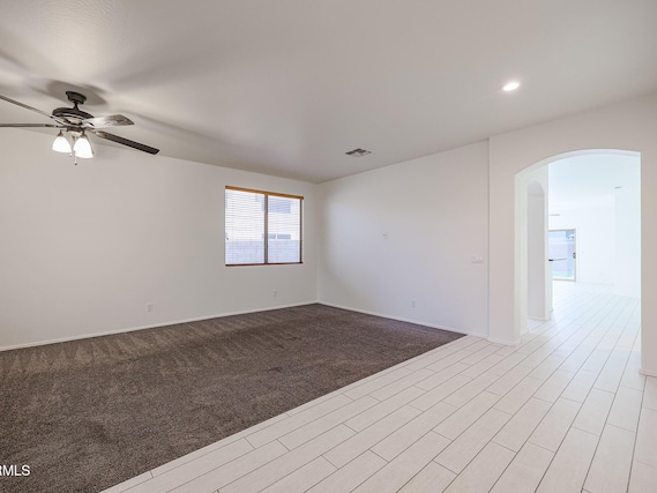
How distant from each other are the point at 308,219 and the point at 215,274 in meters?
2.46

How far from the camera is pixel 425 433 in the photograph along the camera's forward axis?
212 cm

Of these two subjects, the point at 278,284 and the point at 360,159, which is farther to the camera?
the point at 278,284

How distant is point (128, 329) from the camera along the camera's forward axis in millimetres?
4474

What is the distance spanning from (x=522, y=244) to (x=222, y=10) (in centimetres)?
442

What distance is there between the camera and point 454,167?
463 centimetres

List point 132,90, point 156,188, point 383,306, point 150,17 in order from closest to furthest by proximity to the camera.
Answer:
point 150,17 → point 132,90 → point 156,188 → point 383,306

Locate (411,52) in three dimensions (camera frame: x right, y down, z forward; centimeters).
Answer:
(63, -150, 232)

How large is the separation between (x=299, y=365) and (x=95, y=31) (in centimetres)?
336

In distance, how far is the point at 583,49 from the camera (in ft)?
7.67

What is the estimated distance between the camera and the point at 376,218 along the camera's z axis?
18.9ft

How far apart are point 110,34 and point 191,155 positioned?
112 inches

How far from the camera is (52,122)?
3445mm

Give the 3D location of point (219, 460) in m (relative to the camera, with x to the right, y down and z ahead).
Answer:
(-0.68, 1.32, 1.81)

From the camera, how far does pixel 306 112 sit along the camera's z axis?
330cm

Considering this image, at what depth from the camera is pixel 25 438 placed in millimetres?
1965

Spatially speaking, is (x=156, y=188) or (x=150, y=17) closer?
(x=150, y=17)

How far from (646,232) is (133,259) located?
253 inches

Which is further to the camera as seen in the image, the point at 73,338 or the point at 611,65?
the point at 73,338

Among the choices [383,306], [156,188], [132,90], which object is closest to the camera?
[132,90]

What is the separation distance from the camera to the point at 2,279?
3.57 metres

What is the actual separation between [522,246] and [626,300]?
542 cm

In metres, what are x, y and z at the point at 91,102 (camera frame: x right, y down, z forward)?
(-2.41, -1.47, 2.92)
